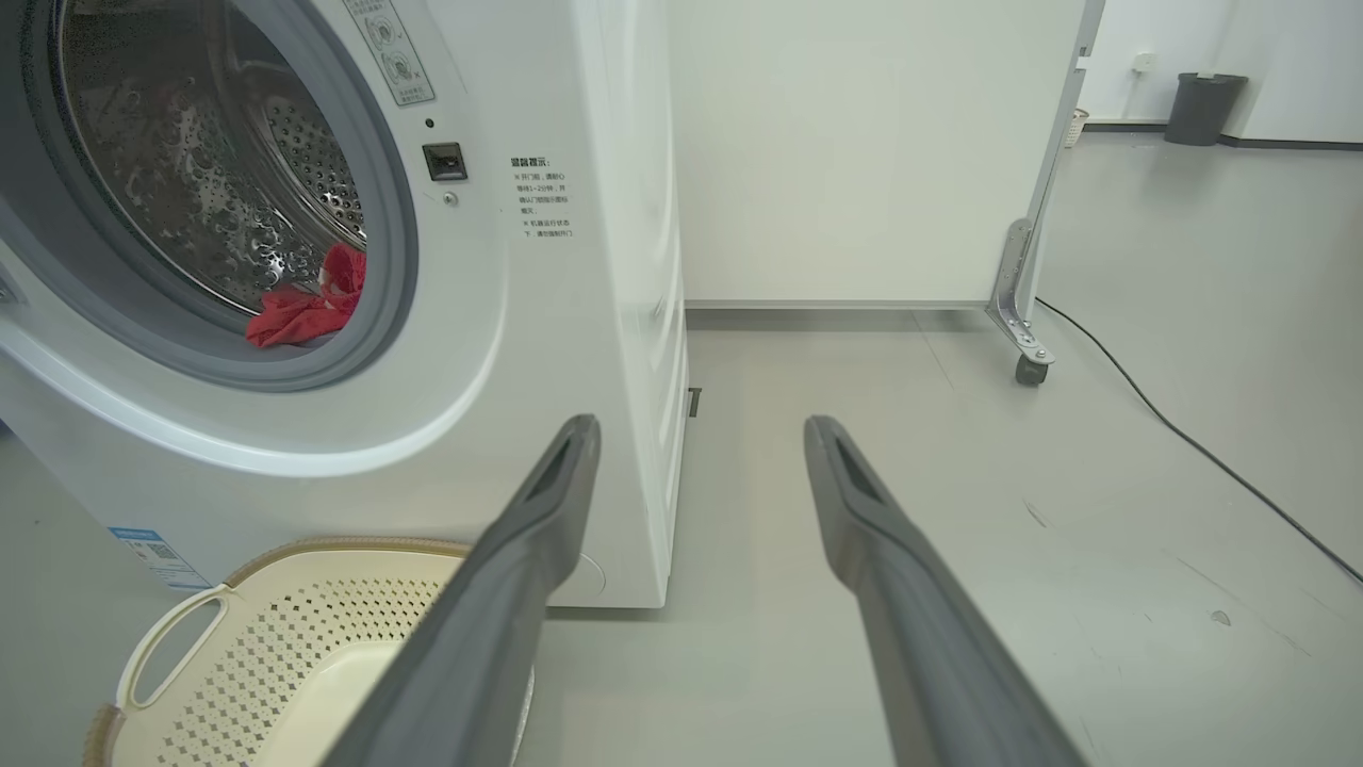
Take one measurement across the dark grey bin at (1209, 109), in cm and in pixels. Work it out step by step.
True size ≈ 28.2 cm
Edge pixels: (1174, 101), (1229, 114)
Apparent size = √((1229 - 1174)² + (114 - 101)²) = 57 px
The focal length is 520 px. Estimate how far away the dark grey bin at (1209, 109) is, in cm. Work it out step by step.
Distance = focal length × true size / apparent size = 520 × 28.2 / 57 = 257.3 cm
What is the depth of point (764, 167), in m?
0.852
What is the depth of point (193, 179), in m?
0.537
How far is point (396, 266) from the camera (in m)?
0.342
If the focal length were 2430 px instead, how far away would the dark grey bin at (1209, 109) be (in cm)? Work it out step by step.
Distance = focal length × true size / apparent size = 2430 × 28.2 / 57 = 1202.2 cm
